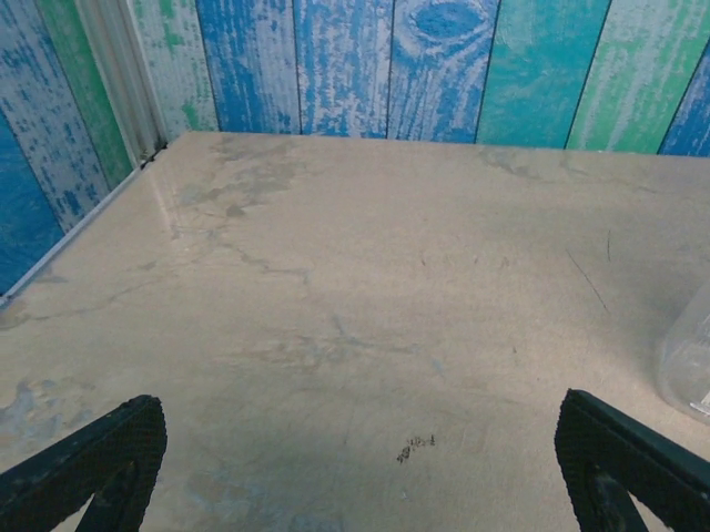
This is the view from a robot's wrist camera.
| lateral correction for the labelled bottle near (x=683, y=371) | right |
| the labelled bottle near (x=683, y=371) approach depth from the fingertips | 11 cm |
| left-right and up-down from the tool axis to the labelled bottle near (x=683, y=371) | right by 18 cm / down by 9 cm |
